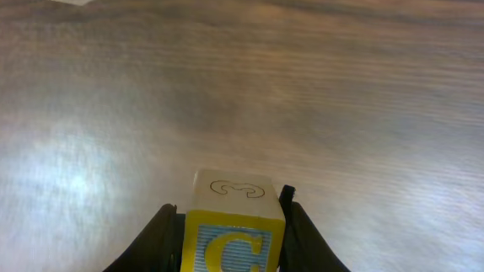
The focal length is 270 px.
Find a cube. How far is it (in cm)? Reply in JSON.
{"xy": [235, 218], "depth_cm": 7.8}
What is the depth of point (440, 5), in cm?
11.1
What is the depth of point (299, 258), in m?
0.067
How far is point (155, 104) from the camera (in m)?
0.148
